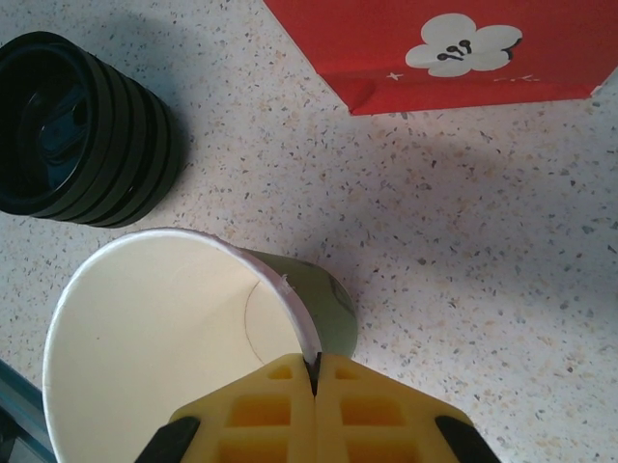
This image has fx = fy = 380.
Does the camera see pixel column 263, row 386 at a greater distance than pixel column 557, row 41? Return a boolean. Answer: False
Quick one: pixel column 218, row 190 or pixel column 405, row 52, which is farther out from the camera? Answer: pixel column 218, row 190
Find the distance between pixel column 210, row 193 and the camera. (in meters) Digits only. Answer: 0.229
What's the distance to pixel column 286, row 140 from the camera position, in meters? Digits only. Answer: 0.213
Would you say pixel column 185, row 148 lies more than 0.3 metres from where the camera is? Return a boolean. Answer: False
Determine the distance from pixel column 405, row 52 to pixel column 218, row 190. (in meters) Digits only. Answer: 0.135
